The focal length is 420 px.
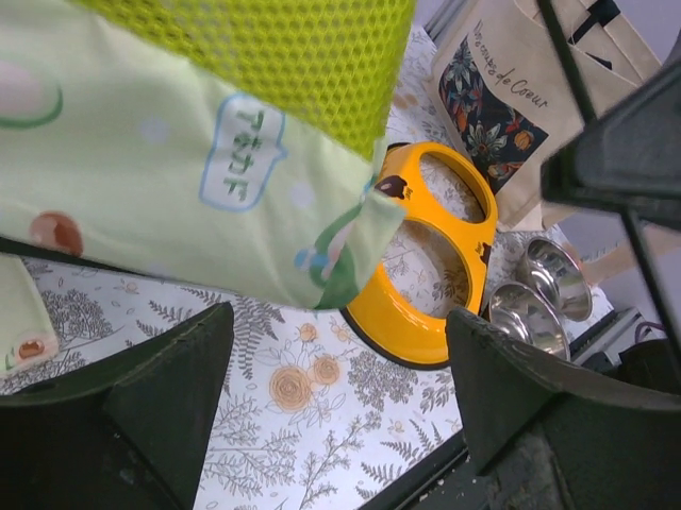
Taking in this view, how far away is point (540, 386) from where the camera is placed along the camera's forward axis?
77mm

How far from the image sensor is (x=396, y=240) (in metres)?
0.530

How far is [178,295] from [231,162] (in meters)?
0.241

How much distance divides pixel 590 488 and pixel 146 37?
0.487 feet

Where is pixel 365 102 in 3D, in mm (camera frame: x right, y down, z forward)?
(8, -56, 149)

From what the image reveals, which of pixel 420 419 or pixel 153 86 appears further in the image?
pixel 420 419

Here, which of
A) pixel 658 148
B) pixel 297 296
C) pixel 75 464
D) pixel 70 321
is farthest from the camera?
pixel 70 321

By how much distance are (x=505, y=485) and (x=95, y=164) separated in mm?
146

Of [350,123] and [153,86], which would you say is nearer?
[153,86]

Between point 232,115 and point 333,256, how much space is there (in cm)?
6.3

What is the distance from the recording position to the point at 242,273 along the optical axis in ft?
0.526

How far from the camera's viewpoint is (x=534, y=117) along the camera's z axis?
567mm

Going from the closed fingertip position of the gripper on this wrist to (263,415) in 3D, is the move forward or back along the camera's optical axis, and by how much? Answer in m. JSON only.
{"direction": "forward", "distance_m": 0.193}

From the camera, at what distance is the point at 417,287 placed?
1.668 ft

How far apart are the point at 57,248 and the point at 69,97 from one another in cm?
4.9

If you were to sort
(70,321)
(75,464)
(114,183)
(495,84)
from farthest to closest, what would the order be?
1. (495,84)
2. (70,321)
3. (114,183)
4. (75,464)

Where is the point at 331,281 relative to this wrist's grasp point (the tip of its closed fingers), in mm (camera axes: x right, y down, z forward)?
(-2, -10, 17)

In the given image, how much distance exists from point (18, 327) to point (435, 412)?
0.370 meters

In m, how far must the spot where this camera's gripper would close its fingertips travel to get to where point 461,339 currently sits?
0.045

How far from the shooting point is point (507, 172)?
627mm

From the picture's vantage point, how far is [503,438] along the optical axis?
0.094 metres

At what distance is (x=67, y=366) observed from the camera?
0.955ft

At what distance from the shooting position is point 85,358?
29.9 centimetres

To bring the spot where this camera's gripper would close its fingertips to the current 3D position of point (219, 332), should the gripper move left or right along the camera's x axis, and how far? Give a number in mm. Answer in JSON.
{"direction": "left", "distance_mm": 37}

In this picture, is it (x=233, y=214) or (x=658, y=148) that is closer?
(x=658, y=148)

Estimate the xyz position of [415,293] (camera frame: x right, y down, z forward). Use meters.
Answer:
(0.089, 0.042, 0.501)

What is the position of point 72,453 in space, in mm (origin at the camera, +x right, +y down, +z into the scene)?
(-40, 29, 61)
